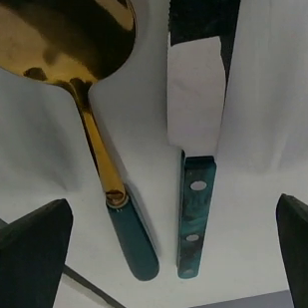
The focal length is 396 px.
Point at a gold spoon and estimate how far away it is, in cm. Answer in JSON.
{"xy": [36, 5], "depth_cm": 8.3}
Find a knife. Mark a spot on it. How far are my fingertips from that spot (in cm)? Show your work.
Where the fingertips would meet: pixel (173, 203), depth ~ 14.9 cm
Knife: pixel (201, 90), depth ~ 11.1 cm
Ahead = object depth - fingertip depth = 11.1 - 14.9 = -3.8 cm
Right of the fingertips ~ 0.9 cm
Down from the fingertips ~ -3.7 cm
Distance = sqrt(ahead**2 + right**2 + down**2) = sqrt((-3.8)**2 + 0.9**2 + (-3.7)**2) = 5.4 cm
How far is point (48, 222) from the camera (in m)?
0.122
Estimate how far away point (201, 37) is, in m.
0.095
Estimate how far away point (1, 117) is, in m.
0.116
